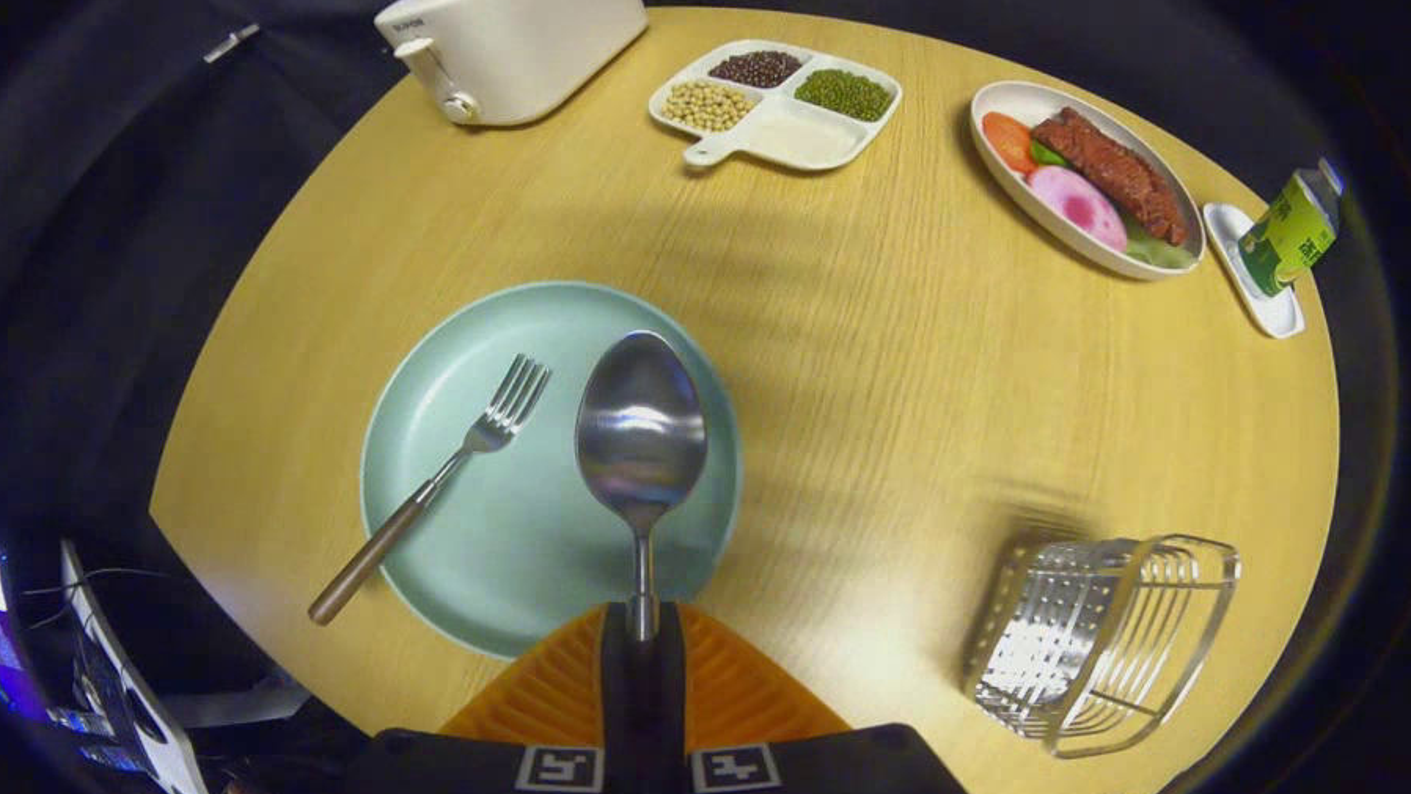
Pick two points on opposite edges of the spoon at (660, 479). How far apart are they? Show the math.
Physical size ≈ 3.5 cm
Opposite edges: (599, 500), (704, 465)
Size in pixels = √((704 − 599)² + (500 − 465)²) = 111 px
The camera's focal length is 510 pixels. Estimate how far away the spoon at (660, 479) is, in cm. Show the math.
Distance = focal length × physical size ÷ size in pixels = 510 × 3.5 ÷ 111 = 16.1 cm
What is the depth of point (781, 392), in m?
0.245
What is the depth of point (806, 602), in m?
0.213
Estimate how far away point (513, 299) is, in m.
0.264
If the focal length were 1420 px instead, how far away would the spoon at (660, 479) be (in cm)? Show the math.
Distance = focal length × physical size ÷ size in pixels = 1420 × 3.5 ÷ 111 = 44.8 cm
